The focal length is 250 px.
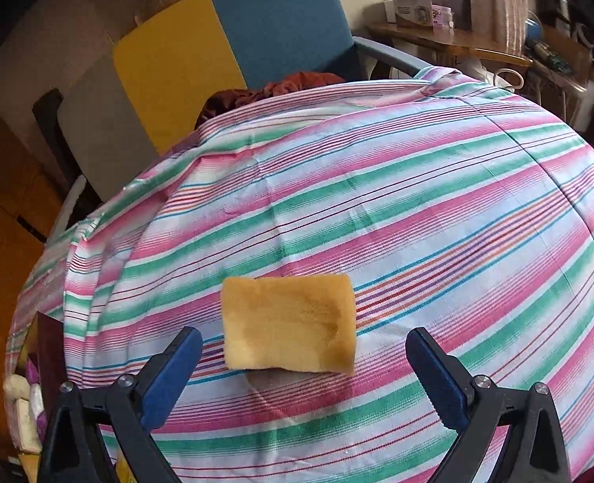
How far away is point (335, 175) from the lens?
0.759 ft

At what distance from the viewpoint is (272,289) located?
0.13 m

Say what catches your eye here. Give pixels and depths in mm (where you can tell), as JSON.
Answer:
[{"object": "cluttered shelf", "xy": [443, 30]}, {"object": "yellow sponge", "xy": [288, 324], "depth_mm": 124}, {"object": "cloth", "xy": [424, 216], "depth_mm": 184}]

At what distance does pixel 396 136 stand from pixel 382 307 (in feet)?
0.65

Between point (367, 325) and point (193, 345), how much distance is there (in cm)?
10.9

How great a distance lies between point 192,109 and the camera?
66.0 centimetres

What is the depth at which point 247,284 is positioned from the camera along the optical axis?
13.3cm

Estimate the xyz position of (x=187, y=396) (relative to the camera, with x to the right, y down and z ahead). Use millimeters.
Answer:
(-86, 119, 149)

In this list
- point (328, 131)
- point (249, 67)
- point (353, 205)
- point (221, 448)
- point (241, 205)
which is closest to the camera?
point (221, 448)

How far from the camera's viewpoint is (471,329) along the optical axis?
12.7cm

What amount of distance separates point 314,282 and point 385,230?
0.09 meters

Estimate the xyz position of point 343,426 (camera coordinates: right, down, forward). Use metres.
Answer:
(0.028, 0.113, 0.117)

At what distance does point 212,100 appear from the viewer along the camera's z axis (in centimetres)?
45.8

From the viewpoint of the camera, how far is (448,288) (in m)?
0.15

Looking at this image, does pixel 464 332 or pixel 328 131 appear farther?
pixel 328 131

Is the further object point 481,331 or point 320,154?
point 320,154

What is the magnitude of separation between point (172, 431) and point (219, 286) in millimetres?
134

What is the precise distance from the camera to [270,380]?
14.6cm
